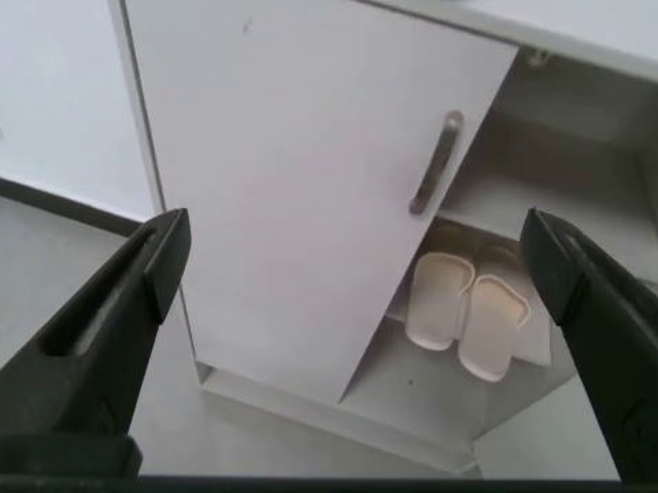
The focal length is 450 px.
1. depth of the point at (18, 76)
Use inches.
Approximately 31.0 in.
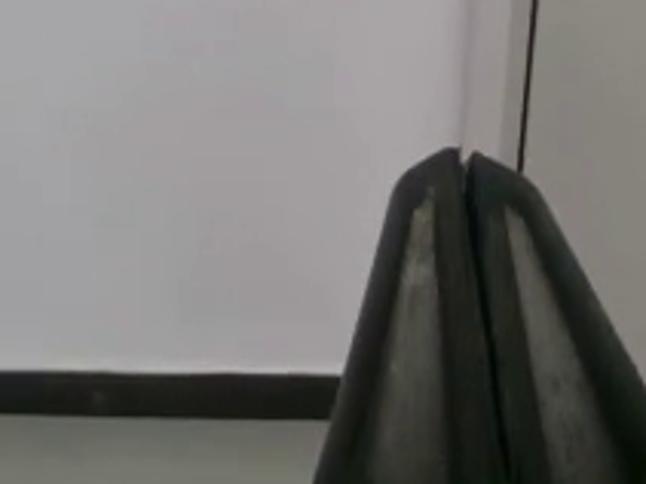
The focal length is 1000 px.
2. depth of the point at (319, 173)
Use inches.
Approximately 36.5 in.
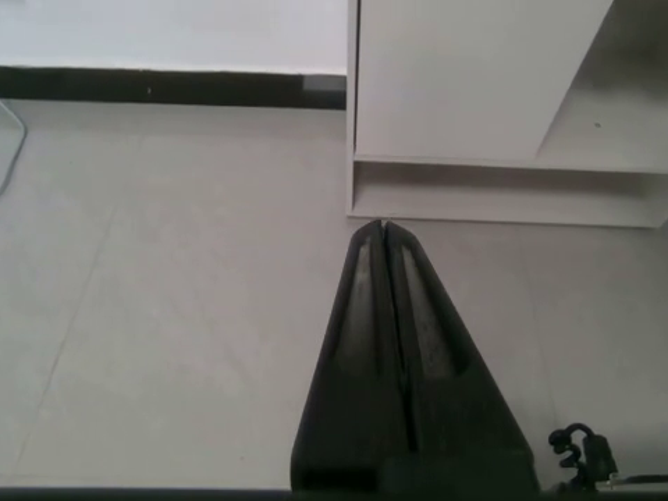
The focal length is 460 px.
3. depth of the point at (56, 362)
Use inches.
Approximately 25.6 in.
